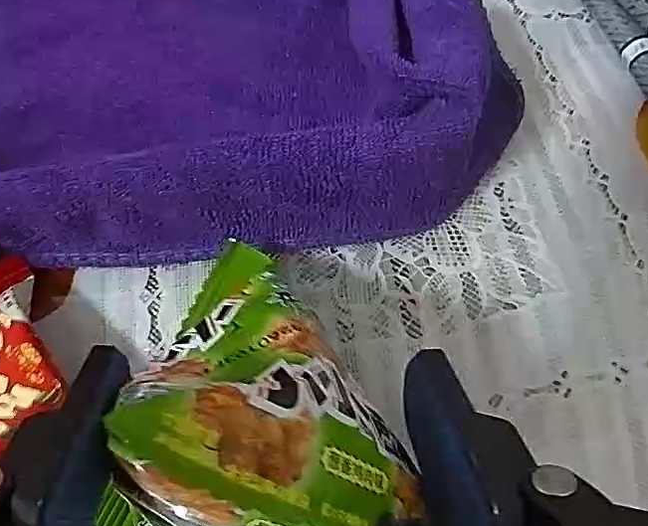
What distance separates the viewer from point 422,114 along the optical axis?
12.5 cm

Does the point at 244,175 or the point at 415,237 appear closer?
the point at 244,175

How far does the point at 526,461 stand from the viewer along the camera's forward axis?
8.6 cm

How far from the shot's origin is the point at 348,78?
6.83 inches

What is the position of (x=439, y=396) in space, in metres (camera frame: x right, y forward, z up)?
(0.020, 0.101, -0.023)

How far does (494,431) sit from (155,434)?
2.04 inches

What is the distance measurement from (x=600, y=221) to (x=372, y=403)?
0.08 meters

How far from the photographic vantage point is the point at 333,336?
0.14 metres

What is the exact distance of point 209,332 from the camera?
108 mm

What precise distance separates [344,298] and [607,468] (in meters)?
0.07

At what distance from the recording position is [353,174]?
0.13 meters

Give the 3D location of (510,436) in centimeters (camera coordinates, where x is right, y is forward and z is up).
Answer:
(3.0, 9.1, -2.8)

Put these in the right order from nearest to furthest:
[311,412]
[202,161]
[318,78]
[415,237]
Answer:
1. [311,412]
2. [202,161]
3. [415,237]
4. [318,78]

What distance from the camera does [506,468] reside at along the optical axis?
3.31 inches

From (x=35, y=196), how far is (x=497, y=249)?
11.3 cm

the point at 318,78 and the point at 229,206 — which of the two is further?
the point at 318,78

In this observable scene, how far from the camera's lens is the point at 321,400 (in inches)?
3.93

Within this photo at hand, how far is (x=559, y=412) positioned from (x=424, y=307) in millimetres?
41

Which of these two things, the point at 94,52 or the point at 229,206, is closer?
the point at 229,206

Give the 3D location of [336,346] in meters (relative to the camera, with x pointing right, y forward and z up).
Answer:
(0.003, 0.144, -0.020)

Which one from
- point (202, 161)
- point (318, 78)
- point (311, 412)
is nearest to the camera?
point (311, 412)

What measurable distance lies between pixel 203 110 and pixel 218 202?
0.05 meters

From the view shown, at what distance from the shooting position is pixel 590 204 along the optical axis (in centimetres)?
15.3
